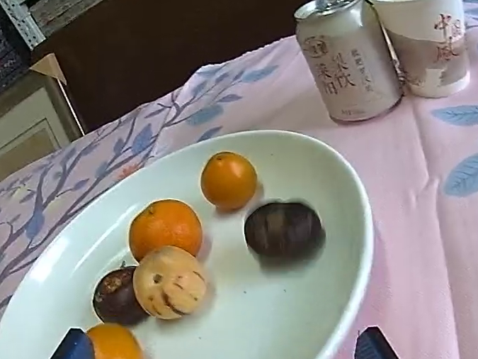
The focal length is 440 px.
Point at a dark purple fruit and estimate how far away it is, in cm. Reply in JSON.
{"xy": [115, 302], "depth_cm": 25.4}
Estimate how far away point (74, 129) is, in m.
1.149
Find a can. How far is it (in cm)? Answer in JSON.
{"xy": [339, 33], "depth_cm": 27.7}
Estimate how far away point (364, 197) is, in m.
0.205
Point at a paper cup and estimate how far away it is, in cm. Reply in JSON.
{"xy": [418, 4], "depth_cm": 24.0}
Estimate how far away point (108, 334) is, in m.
0.216
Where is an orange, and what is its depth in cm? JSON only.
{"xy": [166, 222], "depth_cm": 26.2}
